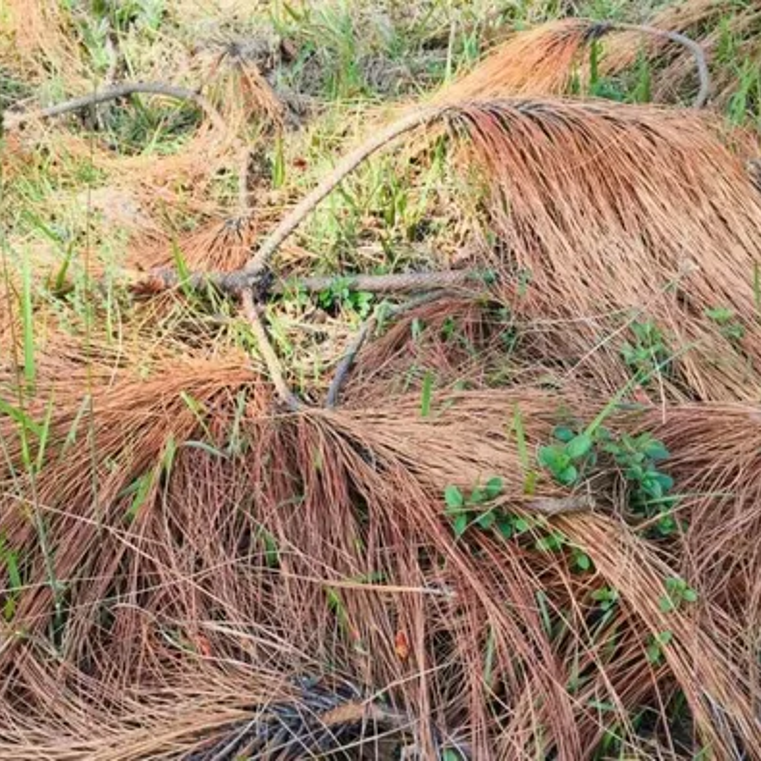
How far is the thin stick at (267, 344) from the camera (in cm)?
136.7
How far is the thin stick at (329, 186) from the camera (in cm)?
157.4
